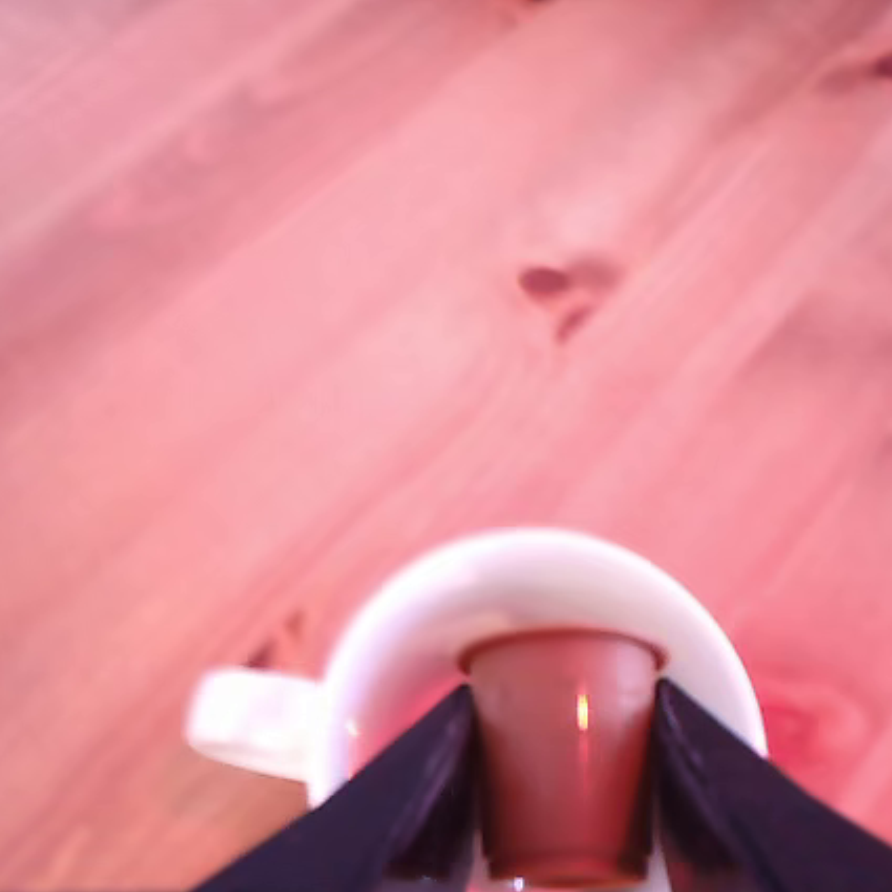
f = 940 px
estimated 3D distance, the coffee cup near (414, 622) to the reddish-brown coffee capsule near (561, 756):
75 millimeters
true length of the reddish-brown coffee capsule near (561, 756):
29 millimeters
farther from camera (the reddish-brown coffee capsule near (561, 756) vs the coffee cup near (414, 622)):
The coffee cup
